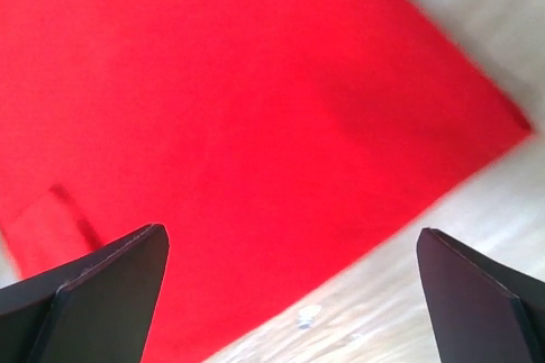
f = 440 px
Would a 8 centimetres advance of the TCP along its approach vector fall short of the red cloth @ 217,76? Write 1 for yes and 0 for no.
1
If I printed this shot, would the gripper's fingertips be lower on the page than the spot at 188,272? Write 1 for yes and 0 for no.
0.
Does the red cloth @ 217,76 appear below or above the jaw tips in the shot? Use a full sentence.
The red cloth @ 217,76 appears above the jaw tips in the shot.
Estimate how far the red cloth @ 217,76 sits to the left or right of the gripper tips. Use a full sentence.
Taken left-right from the claw, the red cloth @ 217,76 is located 4.6 centimetres to the left.
